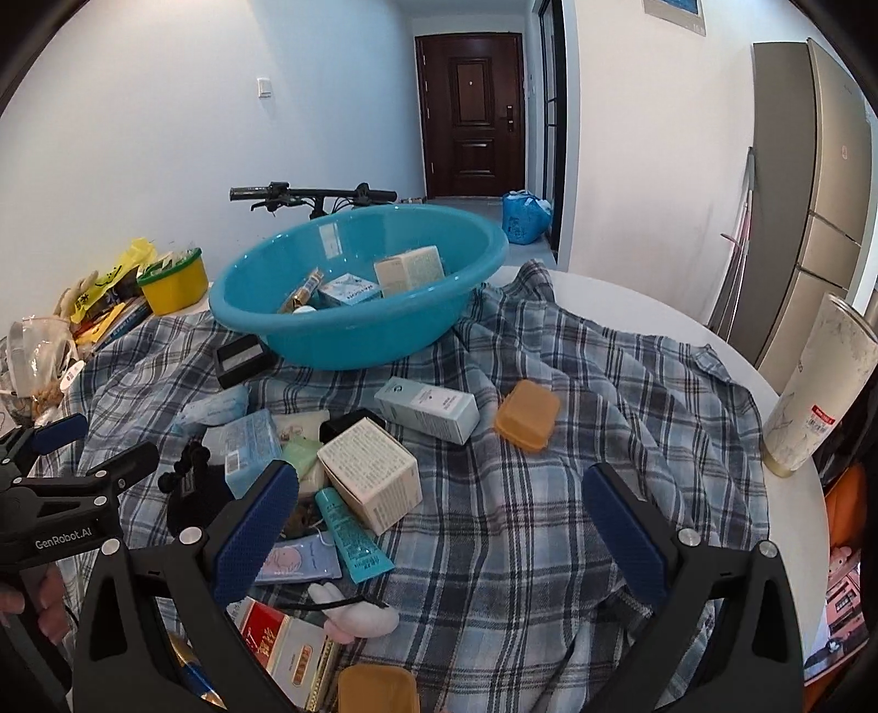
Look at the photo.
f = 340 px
What is the depth value of the orange case at (528, 412)? (Unit: inches)
9.1 inches
In the real world, how wide is the orange case at (528, 412)? (Unit: inches)
1.6 inches
Estimate the distance that separates the orange case at (528, 412) and the beige box at (373, 474). (Unit: inches)
4.5 inches
Between the white box at (416, 268) and the beige box at (373, 474), which is at greater depth?
The white box
